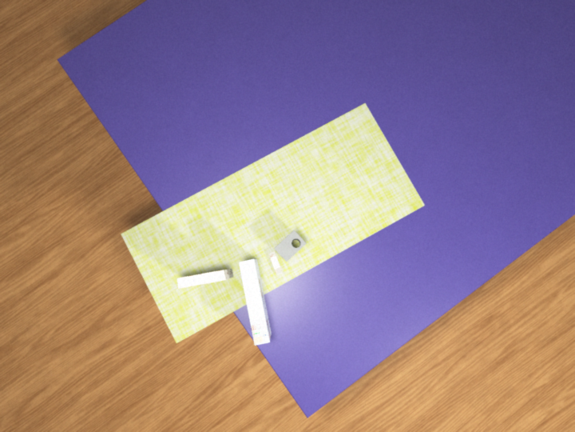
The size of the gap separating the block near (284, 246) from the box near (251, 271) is 0.049 m.
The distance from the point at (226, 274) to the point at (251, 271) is 0.053 m.
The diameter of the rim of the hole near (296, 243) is 0.021 m.
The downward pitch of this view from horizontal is 84 degrees.
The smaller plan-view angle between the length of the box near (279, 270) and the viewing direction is 26 degrees.
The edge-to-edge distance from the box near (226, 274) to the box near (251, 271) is 0.030 m.
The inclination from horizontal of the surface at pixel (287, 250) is 0 degrees.
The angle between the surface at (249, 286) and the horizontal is 0 degrees.
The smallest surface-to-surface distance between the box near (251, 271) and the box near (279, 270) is 0.031 m.
